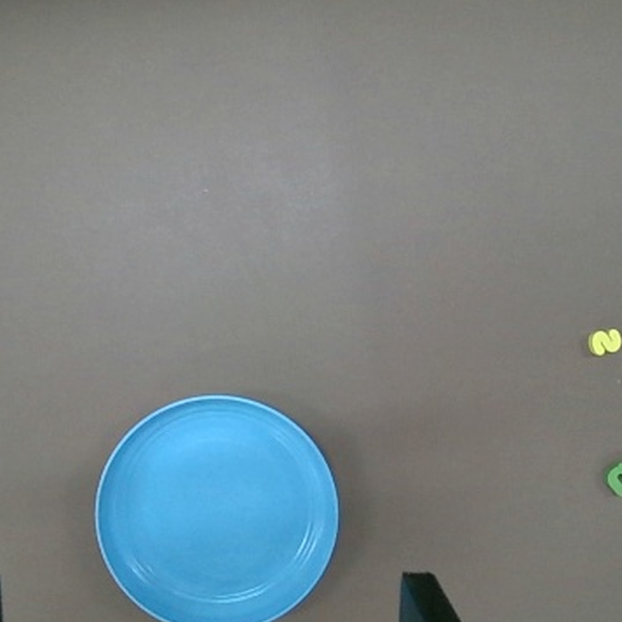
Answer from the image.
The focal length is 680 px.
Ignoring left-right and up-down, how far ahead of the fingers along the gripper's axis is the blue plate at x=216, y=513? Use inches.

Approximately 15.5 inches.

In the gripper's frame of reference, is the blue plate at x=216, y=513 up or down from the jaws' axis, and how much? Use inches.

4.9 inches down.

